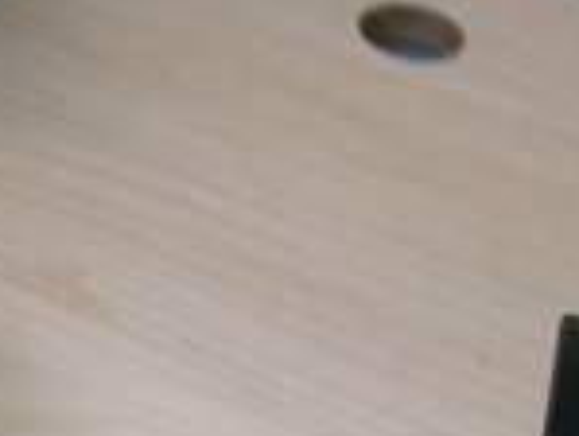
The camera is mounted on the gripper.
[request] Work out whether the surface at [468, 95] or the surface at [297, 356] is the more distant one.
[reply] The surface at [468, 95]
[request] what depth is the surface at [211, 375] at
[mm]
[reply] Approximately 256 mm
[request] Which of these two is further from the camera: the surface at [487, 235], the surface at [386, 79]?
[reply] The surface at [386, 79]
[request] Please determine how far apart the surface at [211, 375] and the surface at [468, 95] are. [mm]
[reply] Approximately 190 mm
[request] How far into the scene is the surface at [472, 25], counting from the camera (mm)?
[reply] Approximately 427 mm
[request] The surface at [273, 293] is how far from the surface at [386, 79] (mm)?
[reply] Approximately 138 mm
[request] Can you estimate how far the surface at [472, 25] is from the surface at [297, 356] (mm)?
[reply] Approximately 224 mm
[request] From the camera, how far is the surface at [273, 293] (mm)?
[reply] Approximately 285 mm
